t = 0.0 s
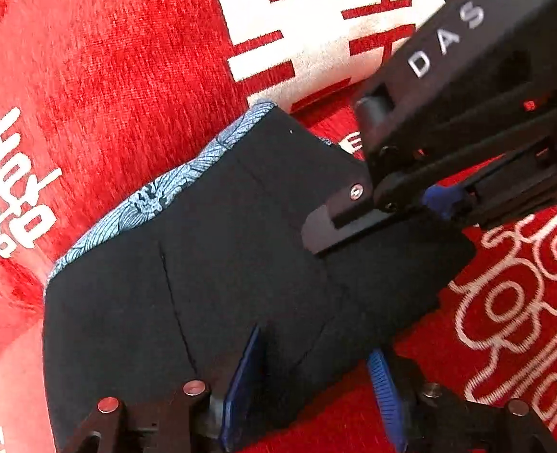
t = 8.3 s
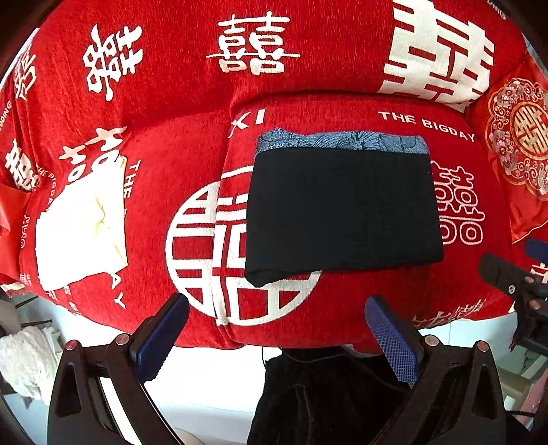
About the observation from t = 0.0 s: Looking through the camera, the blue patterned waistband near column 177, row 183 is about 20.7cm away.
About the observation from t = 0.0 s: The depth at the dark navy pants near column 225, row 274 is 15.4cm.
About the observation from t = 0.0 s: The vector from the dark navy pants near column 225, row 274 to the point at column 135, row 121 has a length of 16.4cm.
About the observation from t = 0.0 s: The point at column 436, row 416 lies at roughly 5.7cm from the camera.
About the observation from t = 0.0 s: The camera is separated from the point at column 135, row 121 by 22.2cm.
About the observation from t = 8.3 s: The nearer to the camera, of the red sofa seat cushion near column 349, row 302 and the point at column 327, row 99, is the red sofa seat cushion near column 349, row 302.
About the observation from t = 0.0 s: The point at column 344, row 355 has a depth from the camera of 10.4cm.
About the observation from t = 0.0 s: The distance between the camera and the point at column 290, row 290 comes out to 12.8cm.
